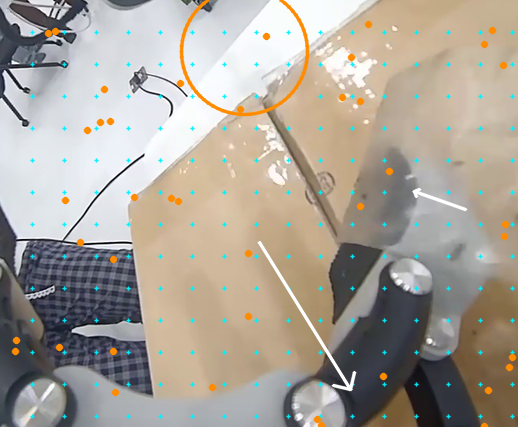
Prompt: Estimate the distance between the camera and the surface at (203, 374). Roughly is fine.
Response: 167 mm.

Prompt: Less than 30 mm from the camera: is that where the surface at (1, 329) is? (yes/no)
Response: No.

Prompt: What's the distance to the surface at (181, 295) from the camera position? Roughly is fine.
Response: 185 mm.

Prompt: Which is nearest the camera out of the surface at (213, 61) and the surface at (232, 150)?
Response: The surface at (232, 150).

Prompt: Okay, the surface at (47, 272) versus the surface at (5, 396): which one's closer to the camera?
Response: The surface at (5, 396).

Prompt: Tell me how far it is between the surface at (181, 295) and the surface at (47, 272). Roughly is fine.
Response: 659 mm.

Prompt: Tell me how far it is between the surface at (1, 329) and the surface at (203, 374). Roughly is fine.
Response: 112 mm.

